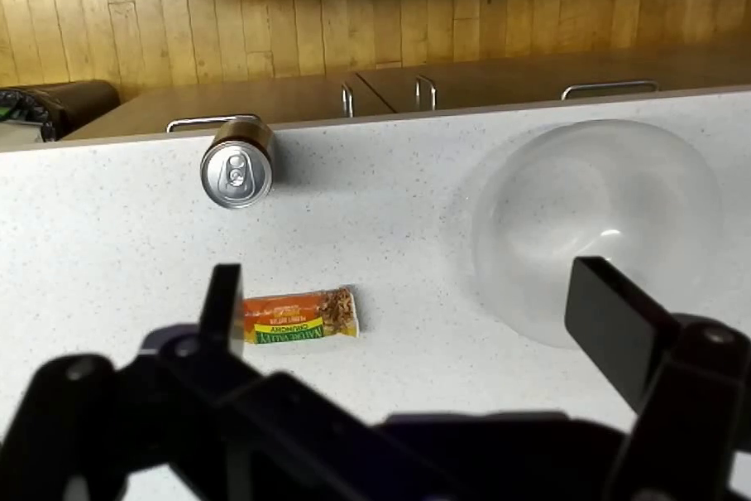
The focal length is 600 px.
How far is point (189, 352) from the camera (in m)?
0.112
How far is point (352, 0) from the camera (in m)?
1.344
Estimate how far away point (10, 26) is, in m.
1.374
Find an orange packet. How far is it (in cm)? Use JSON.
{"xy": [299, 316], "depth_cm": 58.0}
